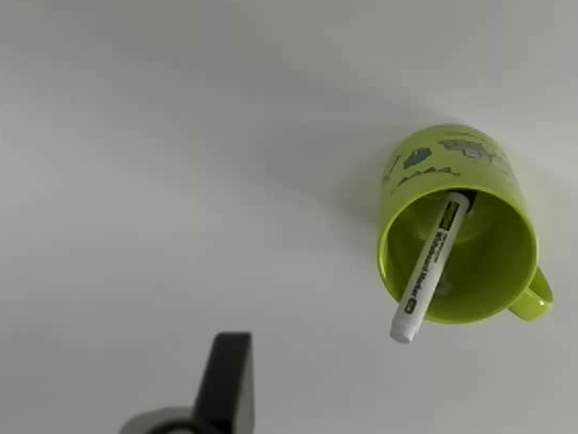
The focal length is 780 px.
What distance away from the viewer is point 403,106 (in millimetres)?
476

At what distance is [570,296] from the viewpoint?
51.8 centimetres

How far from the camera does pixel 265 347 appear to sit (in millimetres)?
564

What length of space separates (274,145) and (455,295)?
147 mm

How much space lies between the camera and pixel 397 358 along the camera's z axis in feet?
1.820

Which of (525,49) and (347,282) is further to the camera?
(347,282)

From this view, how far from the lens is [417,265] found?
1.397 feet

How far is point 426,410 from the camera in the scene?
1.875ft

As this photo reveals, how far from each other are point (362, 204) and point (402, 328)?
12.1 cm

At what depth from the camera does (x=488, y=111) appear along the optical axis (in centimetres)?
47.1

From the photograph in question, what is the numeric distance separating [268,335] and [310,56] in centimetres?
20.4

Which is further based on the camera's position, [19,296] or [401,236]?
[19,296]

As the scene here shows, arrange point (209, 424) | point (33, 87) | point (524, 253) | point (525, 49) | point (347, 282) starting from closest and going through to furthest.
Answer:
point (209, 424) → point (524, 253) → point (525, 49) → point (33, 87) → point (347, 282)

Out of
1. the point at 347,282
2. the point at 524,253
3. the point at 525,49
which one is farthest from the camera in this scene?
the point at 347,282

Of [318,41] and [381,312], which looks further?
[381,312]

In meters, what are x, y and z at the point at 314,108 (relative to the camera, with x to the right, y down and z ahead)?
(0.016, -0.066, 0.482)

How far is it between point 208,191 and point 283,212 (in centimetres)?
5.1

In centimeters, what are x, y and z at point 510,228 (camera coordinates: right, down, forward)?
(13.1, 0.7, 45.4)

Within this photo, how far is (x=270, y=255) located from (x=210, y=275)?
0.152ft

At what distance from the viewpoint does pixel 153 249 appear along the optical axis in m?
0.538

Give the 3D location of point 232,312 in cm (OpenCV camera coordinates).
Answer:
(-4.0, 6.8, 55.3)

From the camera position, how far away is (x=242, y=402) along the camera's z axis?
132 mm

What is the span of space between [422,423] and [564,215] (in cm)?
19.4
